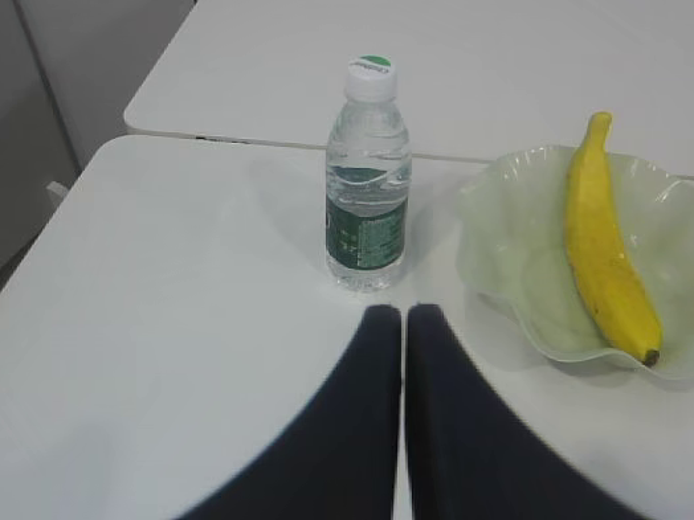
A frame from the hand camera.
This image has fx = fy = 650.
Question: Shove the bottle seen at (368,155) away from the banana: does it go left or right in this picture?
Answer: Left

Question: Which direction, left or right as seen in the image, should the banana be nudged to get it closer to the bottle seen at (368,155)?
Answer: Left

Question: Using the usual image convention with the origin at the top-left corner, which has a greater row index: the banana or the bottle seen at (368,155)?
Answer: The banana

